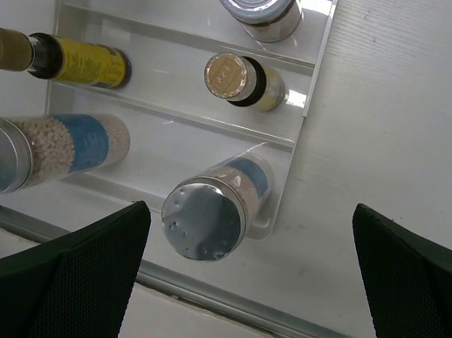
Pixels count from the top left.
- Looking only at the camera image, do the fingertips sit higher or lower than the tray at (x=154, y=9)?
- lower
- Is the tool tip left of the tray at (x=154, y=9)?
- nope
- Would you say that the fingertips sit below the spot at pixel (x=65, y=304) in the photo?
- nope
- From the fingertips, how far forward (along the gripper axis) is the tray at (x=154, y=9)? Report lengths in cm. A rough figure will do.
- approximately 28cm
